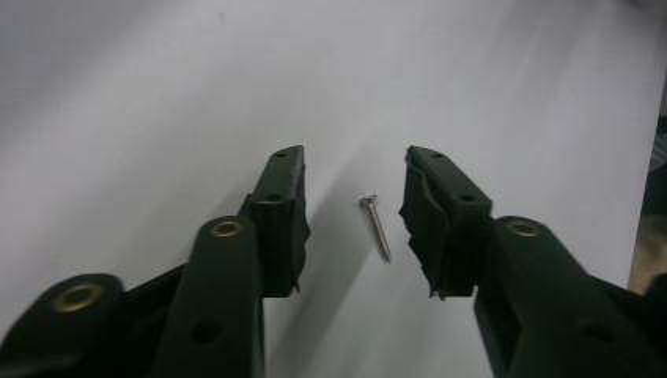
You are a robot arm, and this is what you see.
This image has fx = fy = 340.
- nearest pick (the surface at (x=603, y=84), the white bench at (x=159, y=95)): the white bench at (x=159, y=95)
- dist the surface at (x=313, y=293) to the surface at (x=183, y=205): 0.055 m
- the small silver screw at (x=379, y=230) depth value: 0.129 m
